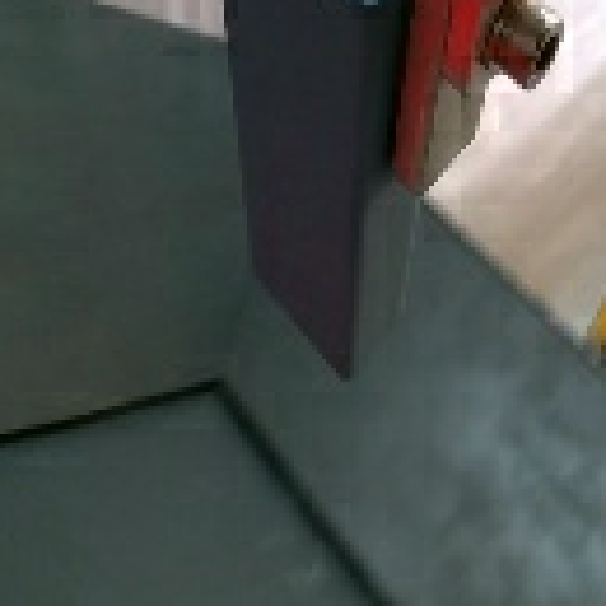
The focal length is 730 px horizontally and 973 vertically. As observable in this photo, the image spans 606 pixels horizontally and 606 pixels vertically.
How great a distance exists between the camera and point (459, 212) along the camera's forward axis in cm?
67.0

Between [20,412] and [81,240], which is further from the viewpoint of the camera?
[81,240]

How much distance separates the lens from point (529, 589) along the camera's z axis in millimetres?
474

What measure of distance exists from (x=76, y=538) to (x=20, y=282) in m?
0.12

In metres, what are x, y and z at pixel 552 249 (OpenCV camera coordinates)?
(0.217, -0.036, 0.636)

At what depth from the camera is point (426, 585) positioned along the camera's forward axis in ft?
1.58

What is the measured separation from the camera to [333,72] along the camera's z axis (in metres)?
0.12

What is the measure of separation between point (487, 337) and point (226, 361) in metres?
0.20

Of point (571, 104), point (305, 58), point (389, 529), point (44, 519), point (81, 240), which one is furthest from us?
point (571, 104)

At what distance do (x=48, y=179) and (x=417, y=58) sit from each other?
37.1cm

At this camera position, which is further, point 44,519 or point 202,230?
point 202,230

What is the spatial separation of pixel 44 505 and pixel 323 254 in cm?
30.1

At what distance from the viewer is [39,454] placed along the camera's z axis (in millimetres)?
429

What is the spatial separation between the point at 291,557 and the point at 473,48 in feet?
1.31

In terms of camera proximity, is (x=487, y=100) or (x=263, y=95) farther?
(x=487, y=100)

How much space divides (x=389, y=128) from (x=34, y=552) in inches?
12.58

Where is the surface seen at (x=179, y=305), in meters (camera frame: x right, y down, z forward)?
(-0.088, 0.000, 0.525)

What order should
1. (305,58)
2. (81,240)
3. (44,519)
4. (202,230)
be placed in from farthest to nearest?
1. (202,230)
2. (81,240)
3. (44,519)
4. (305,58)

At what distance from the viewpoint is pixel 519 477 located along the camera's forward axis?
0.50m

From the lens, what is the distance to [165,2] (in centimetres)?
89.8

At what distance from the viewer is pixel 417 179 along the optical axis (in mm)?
134

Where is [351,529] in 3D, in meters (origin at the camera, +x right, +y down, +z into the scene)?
(0.033, 0.112, 0.499)

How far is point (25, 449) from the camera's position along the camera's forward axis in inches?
16.74
